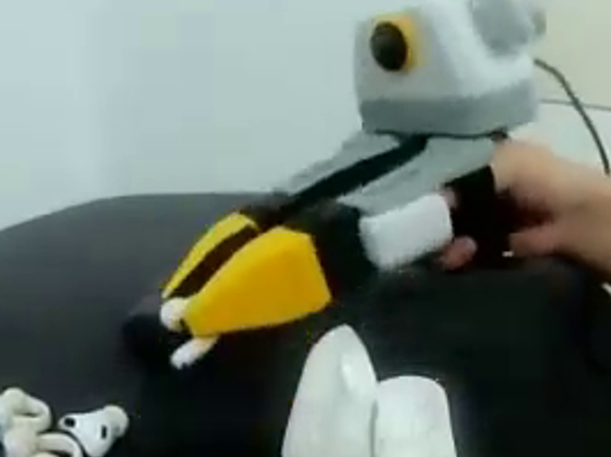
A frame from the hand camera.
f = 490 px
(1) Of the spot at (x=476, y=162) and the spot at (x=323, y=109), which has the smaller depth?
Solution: the spot at (x=476, y=162)
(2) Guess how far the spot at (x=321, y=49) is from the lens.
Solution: about 679 millimetres
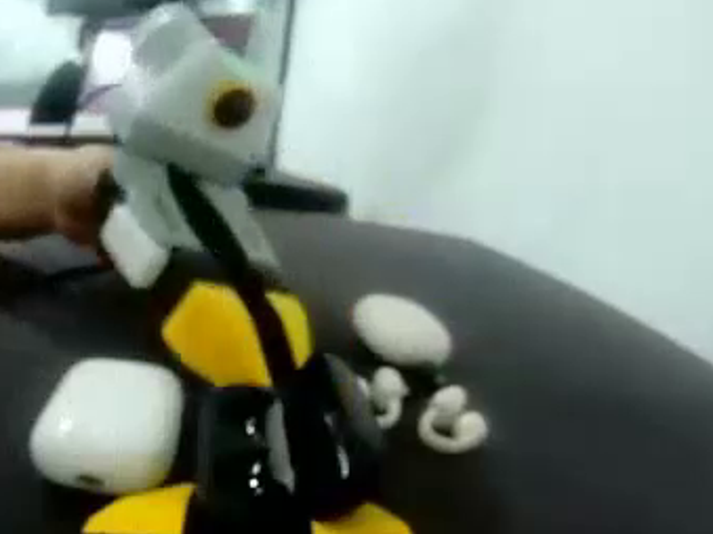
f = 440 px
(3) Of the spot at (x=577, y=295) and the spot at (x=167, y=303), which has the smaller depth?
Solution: the spot at (x=167, y=303)
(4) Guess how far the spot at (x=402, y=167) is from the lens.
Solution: about 1120 millimetres
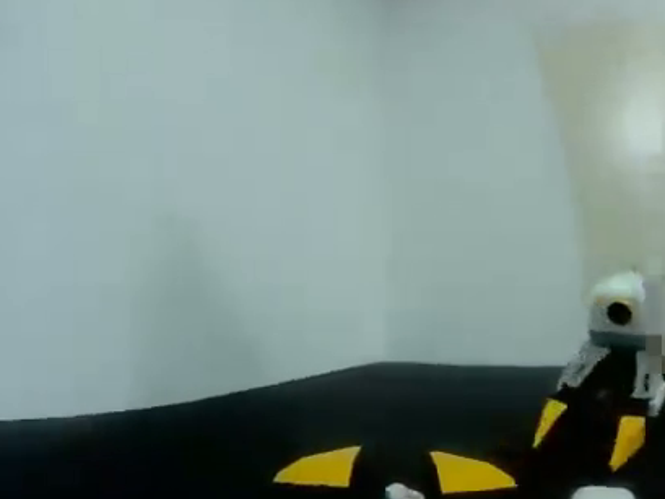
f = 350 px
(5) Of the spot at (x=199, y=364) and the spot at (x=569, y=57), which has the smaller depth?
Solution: the spot at (x=199, y=364)
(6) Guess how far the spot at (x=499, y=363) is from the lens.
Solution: about 679 millimetres
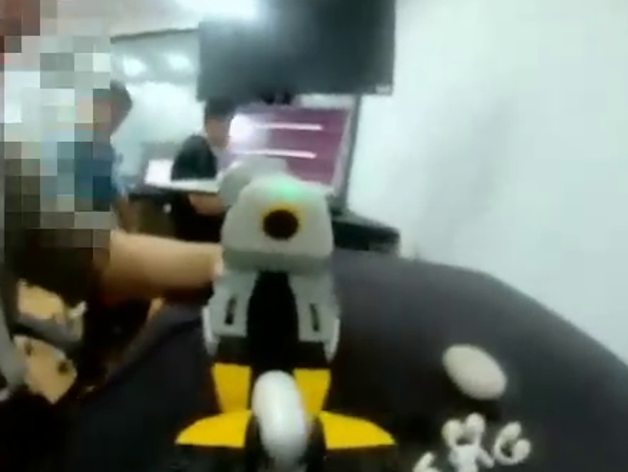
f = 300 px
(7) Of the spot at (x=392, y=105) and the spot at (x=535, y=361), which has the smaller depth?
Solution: the spot at (x=535, y=361)
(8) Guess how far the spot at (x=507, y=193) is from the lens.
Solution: about 689 millimetres
